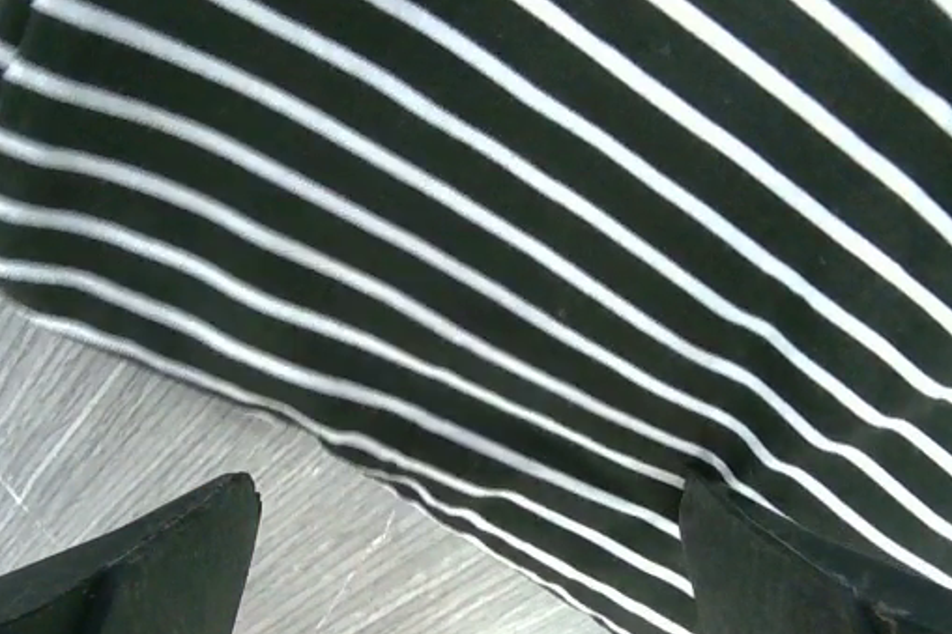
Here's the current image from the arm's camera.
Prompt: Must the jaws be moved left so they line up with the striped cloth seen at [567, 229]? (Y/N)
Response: N

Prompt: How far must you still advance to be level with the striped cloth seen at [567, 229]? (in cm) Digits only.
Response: 1.4

